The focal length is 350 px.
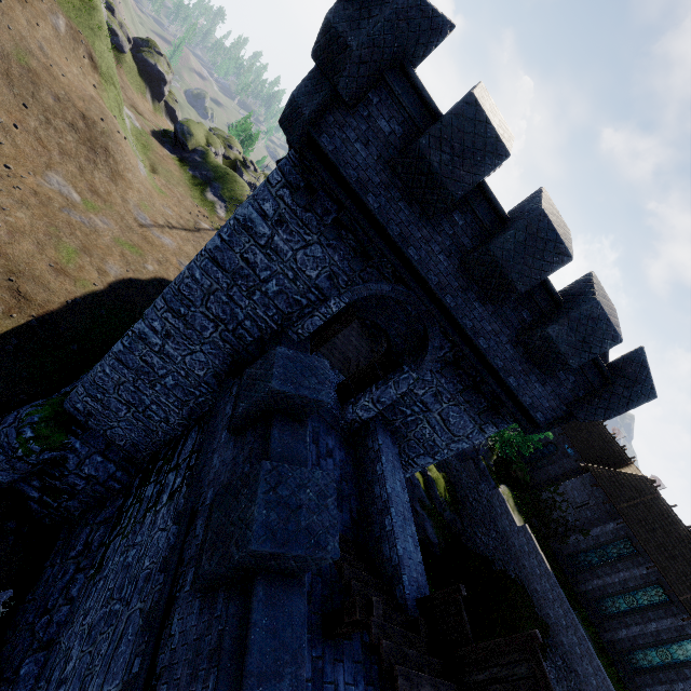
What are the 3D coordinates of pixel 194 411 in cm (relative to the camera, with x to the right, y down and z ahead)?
(-507, 224, 1163)

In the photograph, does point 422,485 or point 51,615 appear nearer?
point 51,615

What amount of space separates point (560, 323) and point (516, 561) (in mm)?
26453

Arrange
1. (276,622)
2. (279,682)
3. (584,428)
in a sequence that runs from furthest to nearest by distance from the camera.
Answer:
1. (584,428)
2. (276,622)
3. (279,682)

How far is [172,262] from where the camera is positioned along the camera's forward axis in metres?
24.6

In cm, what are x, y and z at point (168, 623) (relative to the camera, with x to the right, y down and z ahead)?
(-292, 460, 572)

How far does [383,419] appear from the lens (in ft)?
36.0

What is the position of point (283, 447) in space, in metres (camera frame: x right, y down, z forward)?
(-1.24, 2.04, 6.90)

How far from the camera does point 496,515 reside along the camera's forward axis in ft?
93.3

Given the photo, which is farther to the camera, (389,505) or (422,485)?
(422,485)

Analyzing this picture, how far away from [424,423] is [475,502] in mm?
23271

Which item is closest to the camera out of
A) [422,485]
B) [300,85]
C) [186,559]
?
[186,559]

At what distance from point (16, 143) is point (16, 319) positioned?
12.0 metres

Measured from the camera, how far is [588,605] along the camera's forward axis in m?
26.2

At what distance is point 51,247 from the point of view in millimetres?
17781

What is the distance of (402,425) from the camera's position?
11.0 metres

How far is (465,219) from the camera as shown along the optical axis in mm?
7590

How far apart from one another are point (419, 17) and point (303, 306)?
6242mm

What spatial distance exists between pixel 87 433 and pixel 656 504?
3765 centimetres

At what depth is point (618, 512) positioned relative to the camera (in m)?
27.0

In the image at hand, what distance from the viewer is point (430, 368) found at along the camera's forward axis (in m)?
9.88

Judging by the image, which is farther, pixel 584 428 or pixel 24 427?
pixel 584 428

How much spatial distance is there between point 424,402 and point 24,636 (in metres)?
13.5
